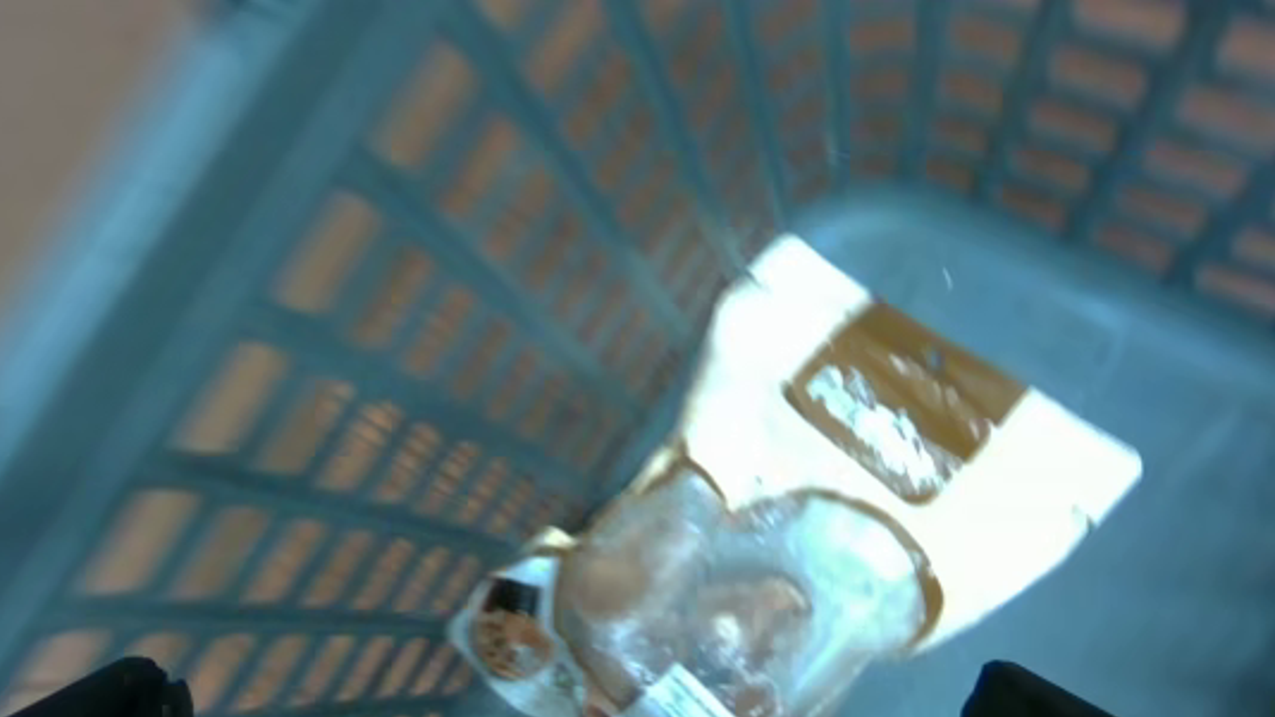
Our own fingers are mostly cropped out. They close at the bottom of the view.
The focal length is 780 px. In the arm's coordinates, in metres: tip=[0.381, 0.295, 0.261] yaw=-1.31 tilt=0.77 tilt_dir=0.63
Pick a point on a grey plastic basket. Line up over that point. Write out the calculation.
Grey plastic basket: at (330, 371)
Spot straight below the gripper: (727, 657)
Offset right in the picture ≈ -0.071 m
Offset up in the picture ≈ 0.068 m
Picture right, in the arm's axes = (cos(yaw), sin(yaw)) = (cos(-1.31), sin(-1.31)) = (0.258, -0.966)
Picture up, in the arm's axes = (-sin(yaw), cos(yaw)) = (0.966, 0.258)
Move = offset right · picture right + offset up · picture up = -0.071 · (0.258, -0.966) + 0.068 · (0.966, 0.258) = (0.047, 0.086) m
New position = tip + move = (0.381, 0.295) + (0.047, 0.086) = (0.428, 0.381) m
Distance to move = √(0.047² + 0.086²) = 0.098 m
Lined up before moving (within 0.02 m)? 0.098 ≥ 0.02, so no
